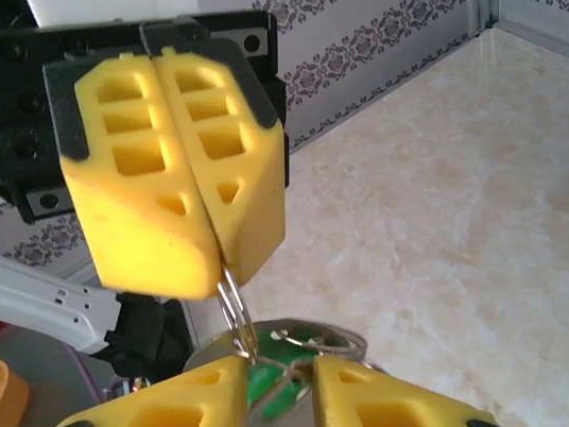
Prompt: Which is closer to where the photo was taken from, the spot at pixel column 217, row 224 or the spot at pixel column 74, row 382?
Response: The spot at pixel column 217, row 224

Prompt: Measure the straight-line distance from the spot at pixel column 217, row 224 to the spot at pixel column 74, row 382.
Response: 67.9 cm

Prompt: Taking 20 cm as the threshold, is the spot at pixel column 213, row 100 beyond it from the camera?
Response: No

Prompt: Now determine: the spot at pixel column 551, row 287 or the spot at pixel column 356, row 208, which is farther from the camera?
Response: The spot at pixel column 356, row 208

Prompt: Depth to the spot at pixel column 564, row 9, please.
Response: 66.4 cm

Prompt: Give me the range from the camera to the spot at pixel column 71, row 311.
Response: 43.7 cm

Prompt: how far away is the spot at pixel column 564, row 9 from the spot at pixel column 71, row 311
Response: 82.6 cm

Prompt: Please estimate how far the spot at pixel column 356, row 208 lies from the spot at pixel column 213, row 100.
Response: 54.1 cm

